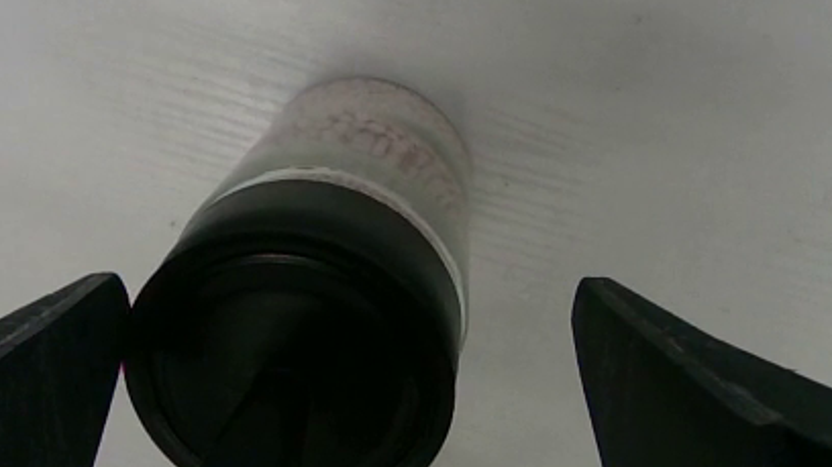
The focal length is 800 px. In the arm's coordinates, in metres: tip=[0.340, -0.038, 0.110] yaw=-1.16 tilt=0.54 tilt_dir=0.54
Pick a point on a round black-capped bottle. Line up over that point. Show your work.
Round black-capped bottle: at (298, 321)
Where the gripper would land: (350, 291)
Offset right in the image ~ -0.007 m
Offset up in the image ~ 0.001 m
Image right, in the arm's axes = (cos(yaw), sin(yaw)) = (cos(-1.16), sin(-1.16)) = (0.399, -0.917)
Image up, in the arm's axes = (-sin(yaw), cos(yaw)) = (0.917, 0.399)
Move = offset right * image right + offset up * image up = -0.007 * (0.399, -0.917) + 0.001 * (0.917, 0.399) = (-0.002, 0.007) m
New position = tip + move = (0.340, -0.038) + (-0.002, 0.007) = (0.338, -0.031) m
Length of the move = sqrt((-0.002)**2 + 0.007**2) = 0.007 m
Lined up before moving (within 0.02 m)? 0.007 < 0.02, so yes
